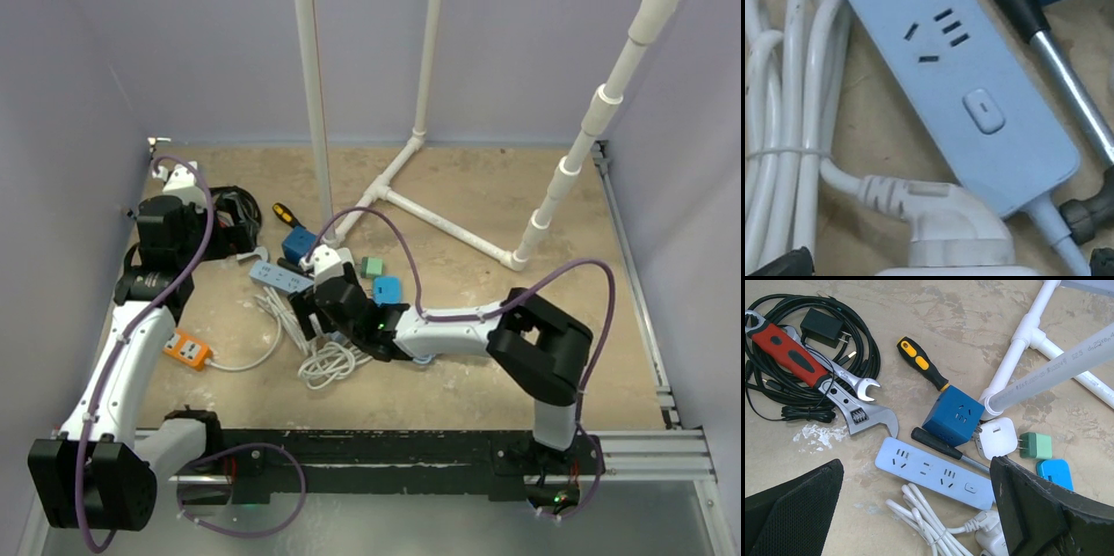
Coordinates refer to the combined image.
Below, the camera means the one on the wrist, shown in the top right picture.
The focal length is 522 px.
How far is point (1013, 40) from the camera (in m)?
0.229
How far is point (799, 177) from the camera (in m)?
0.187
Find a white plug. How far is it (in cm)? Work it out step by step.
Pixel: (949, 224)
Edges: (930, 266), (940, 183)
Span in pixels = √((940 − 930)² + (266 − 183)²) = 84 px
True span ≈ 2.7 cm
Distance = focal length × true span ÷ span in pixels = 522 × 2.7 ÷ 84 = 16.8 cm
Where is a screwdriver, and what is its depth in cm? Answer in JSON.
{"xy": [1041, 46], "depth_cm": 21.6}
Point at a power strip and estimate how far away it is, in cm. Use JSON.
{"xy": [920, 12], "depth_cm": 20.4}
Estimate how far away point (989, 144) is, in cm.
19.2
